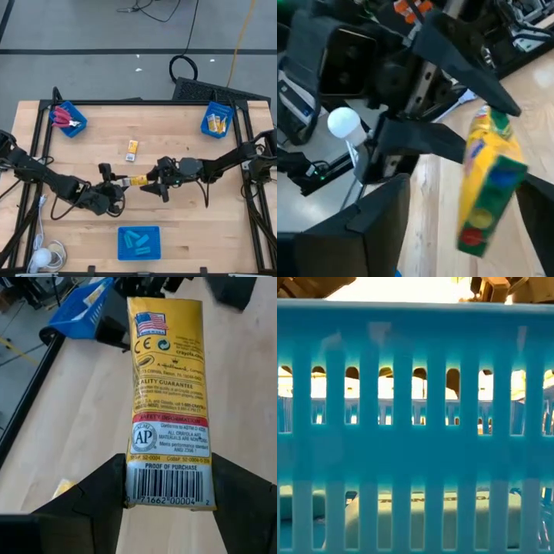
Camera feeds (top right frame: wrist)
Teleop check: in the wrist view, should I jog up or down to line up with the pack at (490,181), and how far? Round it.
up 1 cm
